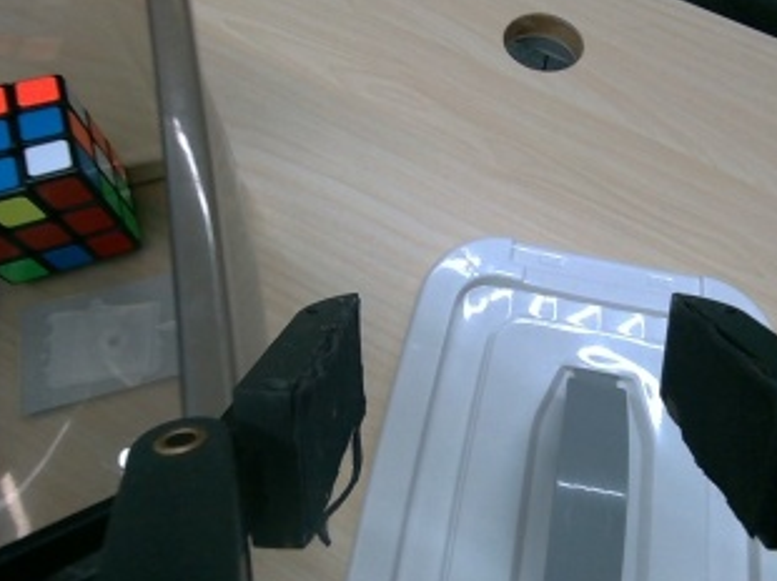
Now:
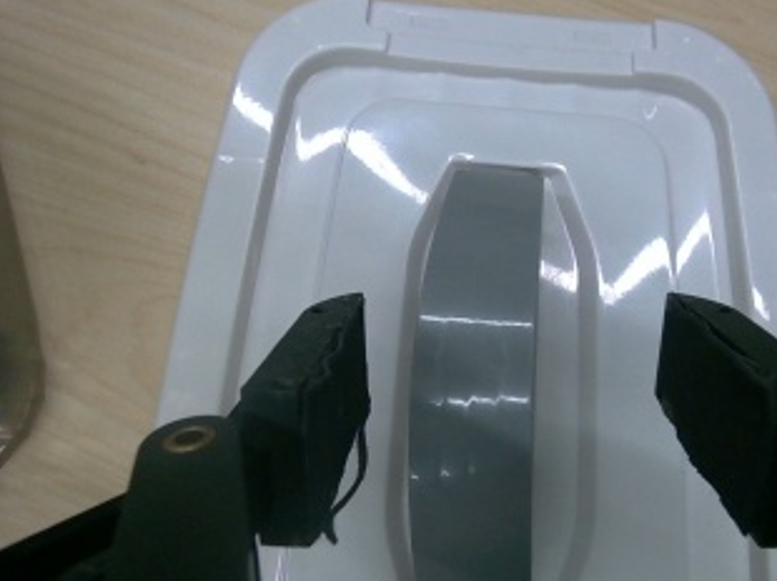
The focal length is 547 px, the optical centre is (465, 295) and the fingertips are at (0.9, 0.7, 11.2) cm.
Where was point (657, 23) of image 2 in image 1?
[705, 278]
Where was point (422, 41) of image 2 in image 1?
[546, 275]
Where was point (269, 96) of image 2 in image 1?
[445, 302]
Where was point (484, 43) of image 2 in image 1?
[588, 283]
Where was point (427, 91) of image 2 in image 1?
[547, 311]
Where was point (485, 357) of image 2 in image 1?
[596, 518]
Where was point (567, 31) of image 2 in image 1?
[643, 278]
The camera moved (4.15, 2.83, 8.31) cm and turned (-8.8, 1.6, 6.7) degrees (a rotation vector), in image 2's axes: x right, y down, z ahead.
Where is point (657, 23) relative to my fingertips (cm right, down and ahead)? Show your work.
Same point in image 1: (705, 278)
Lens distortion: small
With the camera's turn undone = (705, 278) rotated by (8.8, -1.6, -6.7) degrees = (683, 166)
Disparity in y = 166 - 23 = 143 px
Pixels from centre = 166 - 295 = -129 px
Depth = (focal length * move down - pixels from centre * move ahead) / disparity = (547 * 2.83 - (-129) * 8.31) / 143 = (1548.01 - (-1071.99)) / 143 = 2620 / 143 = 18.3 cm
Right of the camera = (x - centre x) * depth / focal length = (657 - 465) * 18.3 / 547 = 6.4 cm
Down from the camera = (y - centre y) * depth / focal length = (23 - 295) * 18.3 / 547 = -9.1 cm
From the fingertips = (right, down, depth) - fingertips = (6.4, -9.1, 18.3) - (0.9, 0.7, 11.2) = (5.5, -9.8, 7.1) cm
Is that point where the fingertips would close? no
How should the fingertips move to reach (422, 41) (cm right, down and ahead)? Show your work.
Same point in image 1: (546, 275)
Lens distortion: small
With the camera's turn undone = (546, 275) rotated by (8.8, -1.6, -6.7) degrees = (524, 181)
Disparity in y = 181 - 41 = 140 px
Pixels from centre = 181 - 295 = -114 px
Depth = (focal length * move down - pixels from centre * move ahead) / disparity = (547 * 2.83 - (-114) * 8.31) / 140 = (1548.01 - (-947.34)) / 140 = 2495.35 / 140 = 17.8 cm
Right of the camera = (x - centre x) * depth / focal length = (422 - 465) * 17.8 / 547 = -1.4 cm
Down from the camera = (y - centre y) * depth / focal length = (41 - 295) * 17.8 / 547 = -8.3 cm
From the fingertips = (right, down, depth) - fingertips = (-1.4, -8.3, 17.8) - (0.9, 0.7, 11.2) = (-2.3, -9.0, 6.6) cm
Is that point where the fingertips would close? no
